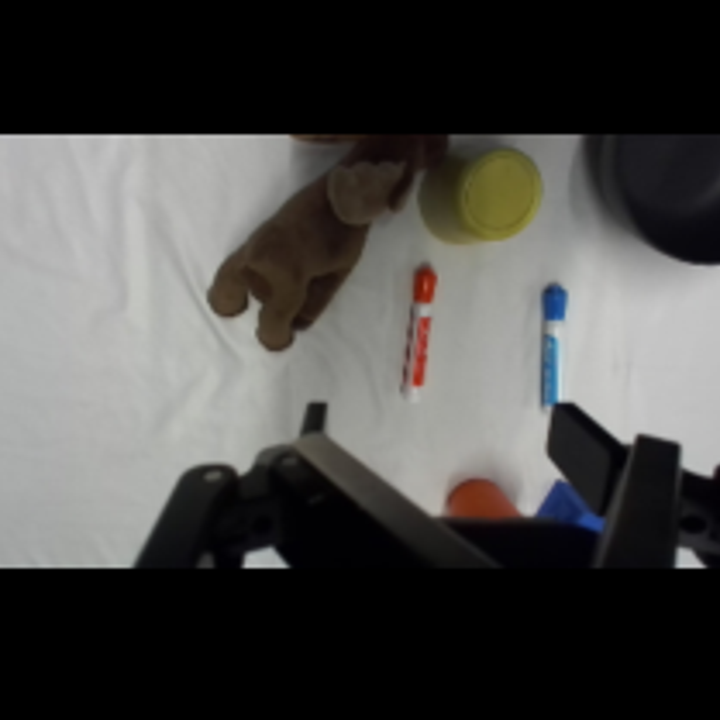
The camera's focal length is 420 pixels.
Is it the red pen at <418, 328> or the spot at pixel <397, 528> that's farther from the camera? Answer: the red pen at <418, 328>
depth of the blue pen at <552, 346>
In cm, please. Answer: 38.3 centimeters
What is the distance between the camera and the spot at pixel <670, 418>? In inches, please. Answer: 16.6 inches
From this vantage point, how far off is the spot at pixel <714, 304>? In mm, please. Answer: 388 millimeters
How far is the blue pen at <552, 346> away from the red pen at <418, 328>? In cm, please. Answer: 12.6 centimeters
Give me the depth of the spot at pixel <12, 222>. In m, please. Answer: 0.339 meters
